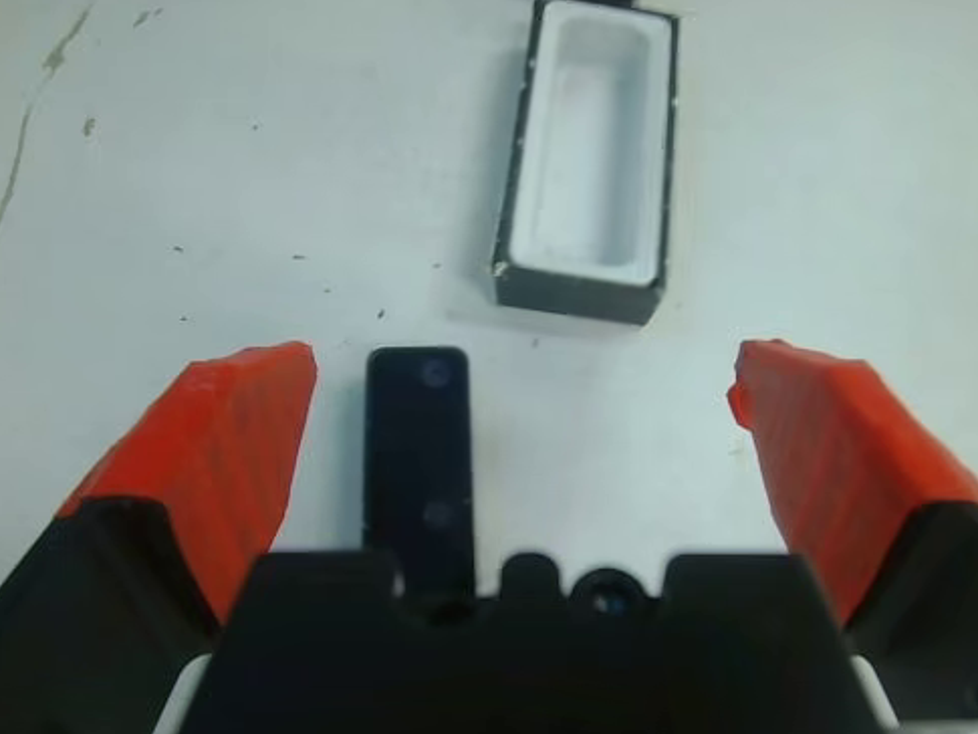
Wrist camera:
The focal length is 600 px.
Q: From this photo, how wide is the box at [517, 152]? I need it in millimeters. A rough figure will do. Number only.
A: 49
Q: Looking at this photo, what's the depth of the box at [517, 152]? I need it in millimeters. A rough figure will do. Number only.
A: 180
